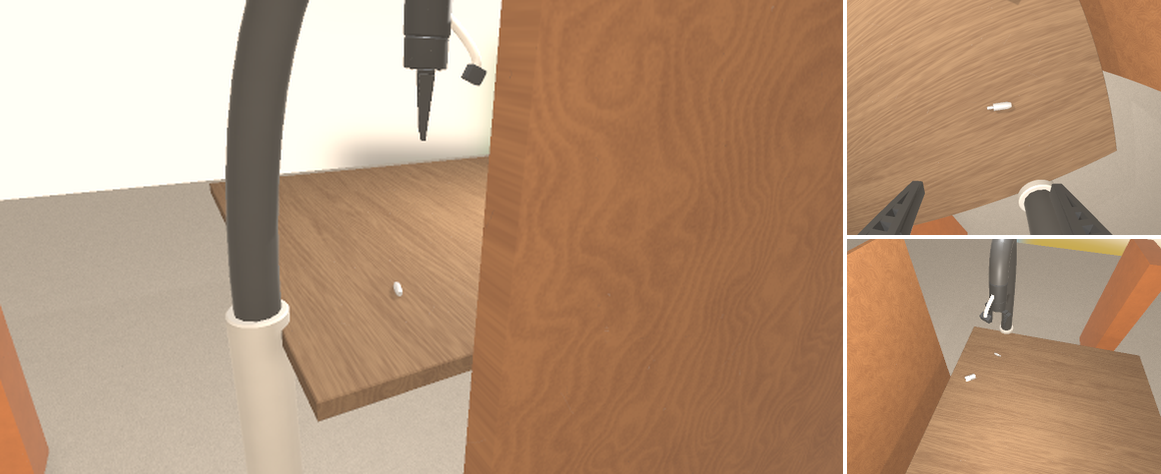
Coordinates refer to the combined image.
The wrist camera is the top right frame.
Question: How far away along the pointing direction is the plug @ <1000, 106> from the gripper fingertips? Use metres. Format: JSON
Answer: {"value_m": 0.247}

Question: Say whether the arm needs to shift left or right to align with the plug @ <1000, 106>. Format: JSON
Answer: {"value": "right"}

